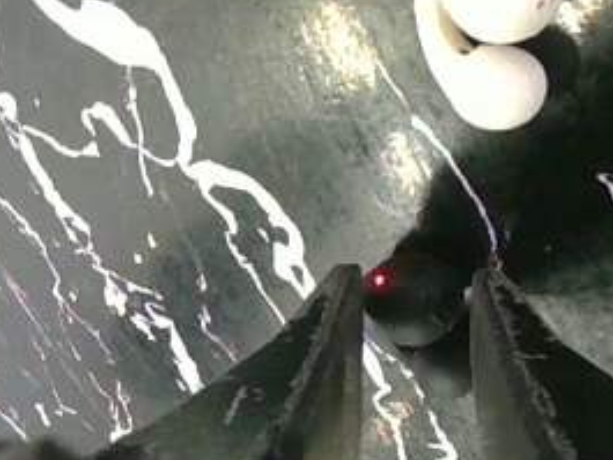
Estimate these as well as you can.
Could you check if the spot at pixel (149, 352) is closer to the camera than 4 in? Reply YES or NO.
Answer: NO
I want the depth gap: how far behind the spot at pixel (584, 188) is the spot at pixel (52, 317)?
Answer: 4.3 in
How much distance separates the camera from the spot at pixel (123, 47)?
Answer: 6.9 in
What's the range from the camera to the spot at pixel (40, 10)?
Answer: 7.2 in
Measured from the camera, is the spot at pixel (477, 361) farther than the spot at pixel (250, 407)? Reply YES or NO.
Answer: YES
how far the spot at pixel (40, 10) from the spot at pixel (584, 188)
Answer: 4.4 in
